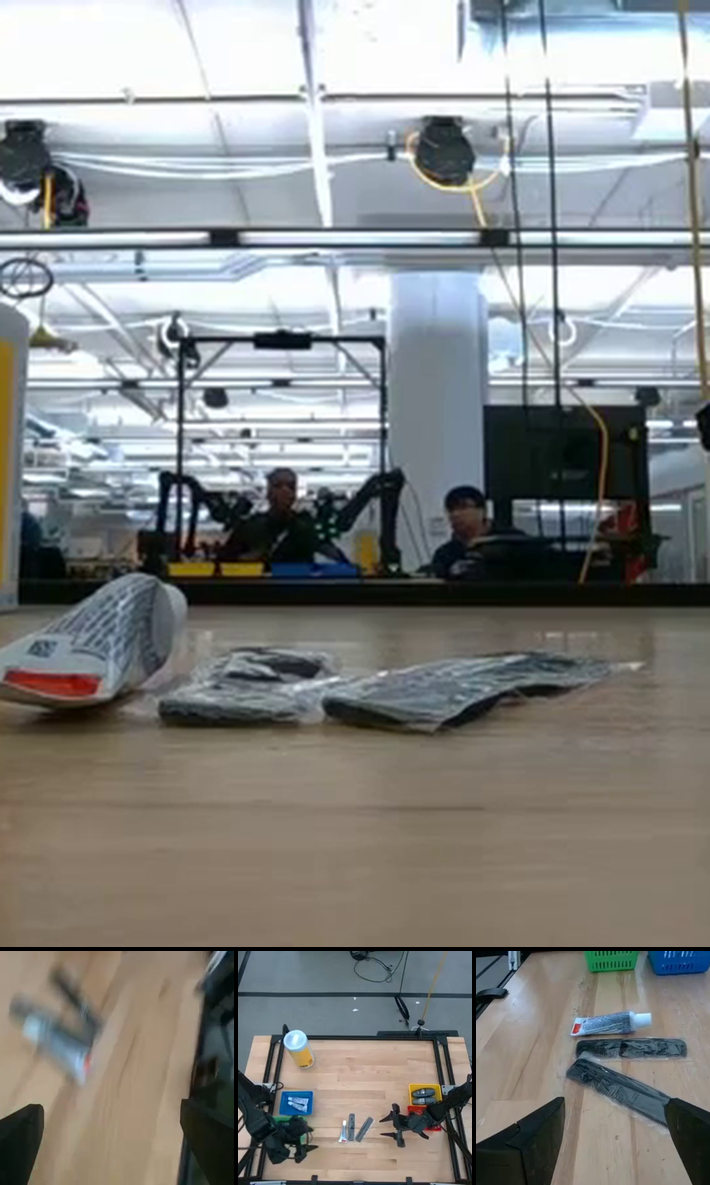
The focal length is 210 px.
Prompt: Which way is the tube at 54,1045, left or right of the gripper jaws?
Response: Left.

Prompt: how far is the tube at 54,1045 in front of gripper along the direction its pointing
(in cm)
Response: 18.6 cm.

